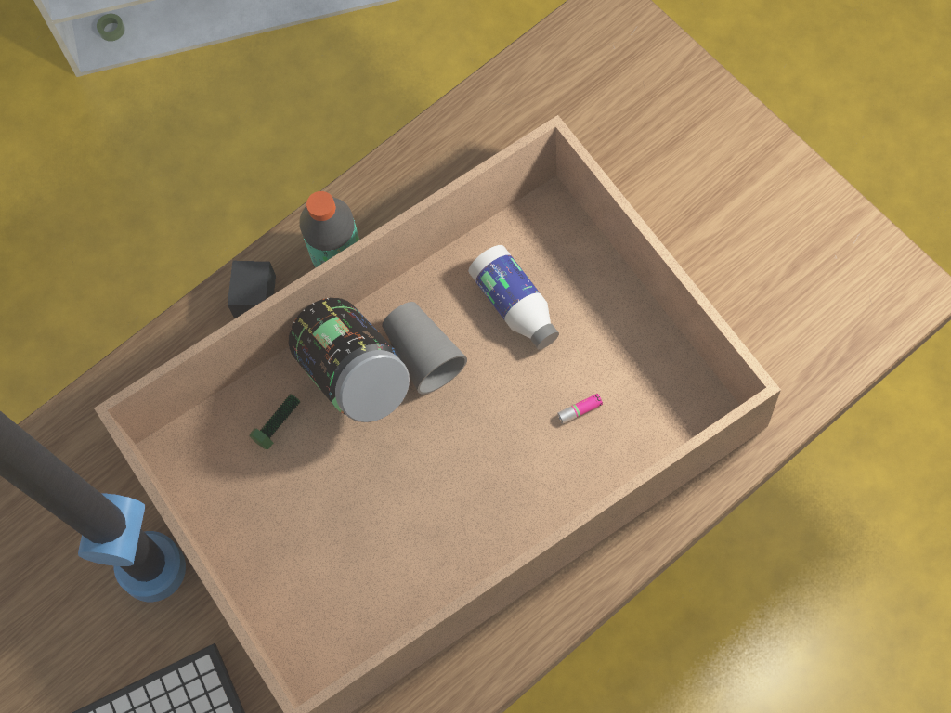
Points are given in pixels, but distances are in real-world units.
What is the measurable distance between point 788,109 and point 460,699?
160.8 cm

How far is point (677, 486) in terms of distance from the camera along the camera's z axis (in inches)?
68.14

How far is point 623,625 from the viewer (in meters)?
2.605

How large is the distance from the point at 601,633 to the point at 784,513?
367mm

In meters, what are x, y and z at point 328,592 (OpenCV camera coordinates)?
(-0.159, 0.255, 1.720)

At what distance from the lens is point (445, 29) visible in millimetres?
3033

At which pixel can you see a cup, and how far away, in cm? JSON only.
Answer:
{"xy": [423, 347], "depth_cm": 174.9}

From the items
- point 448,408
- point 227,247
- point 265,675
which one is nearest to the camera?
point 265,675

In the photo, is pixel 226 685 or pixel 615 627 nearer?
pixel 226 685

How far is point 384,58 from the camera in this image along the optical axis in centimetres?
301.8

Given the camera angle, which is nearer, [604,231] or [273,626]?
[273,626]

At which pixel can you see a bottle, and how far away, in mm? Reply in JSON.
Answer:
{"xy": [514, 295], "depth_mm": 1778}

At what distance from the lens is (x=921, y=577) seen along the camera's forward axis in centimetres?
260.5

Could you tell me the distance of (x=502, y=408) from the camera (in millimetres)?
1784

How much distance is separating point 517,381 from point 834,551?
1038mm

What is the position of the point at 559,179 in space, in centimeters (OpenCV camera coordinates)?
(9.9, -20.9, 188.3)

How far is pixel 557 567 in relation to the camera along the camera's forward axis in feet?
5.590

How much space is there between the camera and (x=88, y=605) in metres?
1.734

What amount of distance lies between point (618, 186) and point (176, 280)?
4.017 feet
